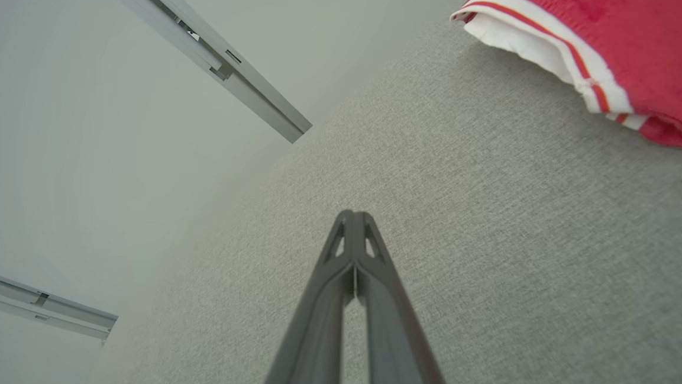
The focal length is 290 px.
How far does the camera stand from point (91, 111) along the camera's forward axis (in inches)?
25.68

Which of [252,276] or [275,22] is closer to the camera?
[252,276]

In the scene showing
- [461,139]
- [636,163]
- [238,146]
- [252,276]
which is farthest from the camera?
[238,146]

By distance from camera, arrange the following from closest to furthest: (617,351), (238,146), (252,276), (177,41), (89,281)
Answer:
(617,351) → (252,276) → (177,41) → (238,146) → (89,281)

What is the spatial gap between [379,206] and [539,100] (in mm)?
124

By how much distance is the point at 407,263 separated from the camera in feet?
0.586

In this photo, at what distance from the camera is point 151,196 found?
79.5cm

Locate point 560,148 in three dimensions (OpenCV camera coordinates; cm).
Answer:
(11.8, -2.4, 15.4)

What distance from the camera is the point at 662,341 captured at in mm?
94

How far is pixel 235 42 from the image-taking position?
2.003 feet

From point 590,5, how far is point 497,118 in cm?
7.3

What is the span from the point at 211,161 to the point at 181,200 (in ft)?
0.516

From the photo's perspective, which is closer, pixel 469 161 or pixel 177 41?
pixel 469 161

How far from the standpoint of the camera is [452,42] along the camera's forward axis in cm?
28.6

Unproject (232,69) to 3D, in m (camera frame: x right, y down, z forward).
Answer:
(-0.239, -0.270, 0.643)

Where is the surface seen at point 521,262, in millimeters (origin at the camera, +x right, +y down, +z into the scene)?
(87, 34, 138)

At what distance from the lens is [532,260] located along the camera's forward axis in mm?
136

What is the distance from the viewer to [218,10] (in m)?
0.576

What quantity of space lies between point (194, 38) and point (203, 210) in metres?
0.450

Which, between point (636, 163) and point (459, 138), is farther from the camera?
point (459, 138)

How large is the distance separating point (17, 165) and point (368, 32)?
91.5 centimetres

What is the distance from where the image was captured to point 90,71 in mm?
608

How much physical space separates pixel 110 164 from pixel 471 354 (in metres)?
0.889
